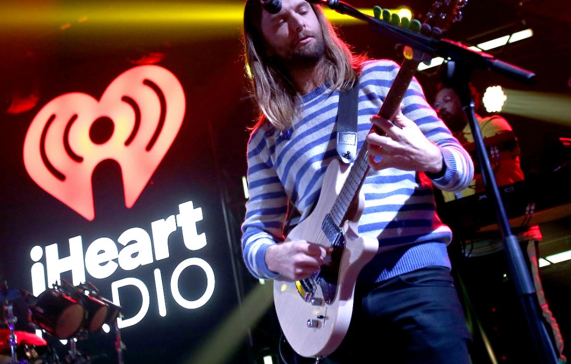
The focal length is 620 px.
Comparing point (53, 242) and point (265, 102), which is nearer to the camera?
point (265, 102)

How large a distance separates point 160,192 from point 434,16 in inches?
237

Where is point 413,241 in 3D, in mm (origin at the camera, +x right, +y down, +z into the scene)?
(380, 177, 1860)

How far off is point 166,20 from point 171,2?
9.1 inches

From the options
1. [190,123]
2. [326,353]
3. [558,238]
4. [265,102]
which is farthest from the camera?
[190,123]

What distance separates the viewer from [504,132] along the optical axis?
501 centimetres

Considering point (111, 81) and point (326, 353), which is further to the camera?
point (111, 81)

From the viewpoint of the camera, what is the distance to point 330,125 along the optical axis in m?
2.13

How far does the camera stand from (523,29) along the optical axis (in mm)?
7070

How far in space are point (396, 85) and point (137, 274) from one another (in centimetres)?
586

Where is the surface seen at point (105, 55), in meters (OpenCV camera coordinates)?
(-2.37, -1.68, 8.17)

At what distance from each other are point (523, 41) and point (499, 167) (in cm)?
283

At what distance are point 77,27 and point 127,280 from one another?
339 cm

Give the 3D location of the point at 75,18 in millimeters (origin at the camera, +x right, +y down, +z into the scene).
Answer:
(-2705, -2102, 7943)

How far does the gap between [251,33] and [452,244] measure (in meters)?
2.68

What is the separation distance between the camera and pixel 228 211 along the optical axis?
677 cm

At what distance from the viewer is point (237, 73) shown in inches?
289

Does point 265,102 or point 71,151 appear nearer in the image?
point 265,102

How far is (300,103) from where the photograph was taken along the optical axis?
7.53 feet

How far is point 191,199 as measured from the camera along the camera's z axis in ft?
23.5

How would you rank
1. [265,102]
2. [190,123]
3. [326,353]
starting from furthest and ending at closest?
[190,123], [265,102], [326,353]

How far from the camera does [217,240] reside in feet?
22.5

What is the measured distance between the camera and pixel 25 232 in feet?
26.2
